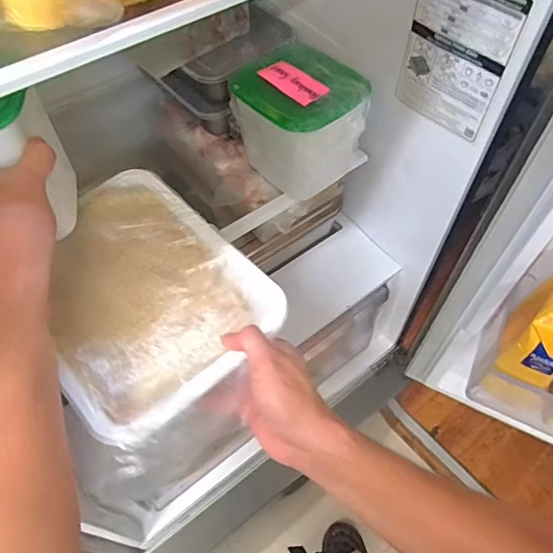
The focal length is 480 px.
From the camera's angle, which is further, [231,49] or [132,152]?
[132,152]

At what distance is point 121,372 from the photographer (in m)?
0.404

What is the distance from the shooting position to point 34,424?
11.53 inches

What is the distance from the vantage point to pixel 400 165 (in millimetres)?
591

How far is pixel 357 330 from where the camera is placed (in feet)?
2.697

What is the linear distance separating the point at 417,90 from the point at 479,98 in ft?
0.231

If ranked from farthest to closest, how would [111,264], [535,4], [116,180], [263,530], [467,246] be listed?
[263,530]
[467,246]
[116,180]
[111,264]
[535,4]

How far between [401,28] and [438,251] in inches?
10.90

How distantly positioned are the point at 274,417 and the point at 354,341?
0.486m

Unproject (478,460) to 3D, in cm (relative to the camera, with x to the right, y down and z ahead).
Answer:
(54.0, 49.2, 128.2)

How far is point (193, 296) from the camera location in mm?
453

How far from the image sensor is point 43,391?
0.307 meters

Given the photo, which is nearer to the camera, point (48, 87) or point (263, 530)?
point (48, 87)

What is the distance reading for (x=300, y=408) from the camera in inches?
14.33

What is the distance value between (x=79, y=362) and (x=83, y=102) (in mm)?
451

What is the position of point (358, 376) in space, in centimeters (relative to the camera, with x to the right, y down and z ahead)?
(14.7, 17.8, 86.0)

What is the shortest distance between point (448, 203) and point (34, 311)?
459 millimetres

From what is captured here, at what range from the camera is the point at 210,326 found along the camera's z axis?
436 millimetres

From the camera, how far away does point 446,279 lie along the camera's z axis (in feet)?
2.083

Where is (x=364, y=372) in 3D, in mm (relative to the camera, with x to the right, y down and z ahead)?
(157, 172, 862)

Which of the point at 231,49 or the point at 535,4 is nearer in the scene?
the point at 535,4

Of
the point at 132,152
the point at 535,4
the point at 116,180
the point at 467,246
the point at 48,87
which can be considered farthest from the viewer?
the point at 132,152

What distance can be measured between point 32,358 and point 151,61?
1.235ft
